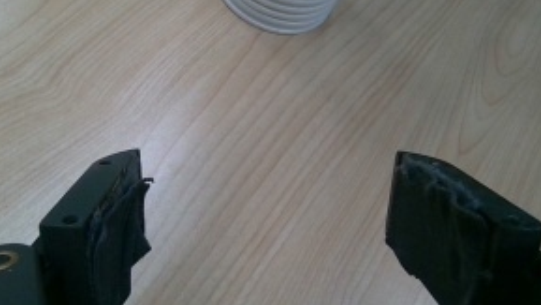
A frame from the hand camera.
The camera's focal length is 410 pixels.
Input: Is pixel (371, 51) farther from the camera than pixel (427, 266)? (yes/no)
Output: yes
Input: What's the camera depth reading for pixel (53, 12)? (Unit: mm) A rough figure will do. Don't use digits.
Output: one hundred ninety-two millimetres
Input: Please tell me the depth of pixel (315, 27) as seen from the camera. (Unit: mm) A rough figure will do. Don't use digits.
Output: two hundred thirty-nine millimetres
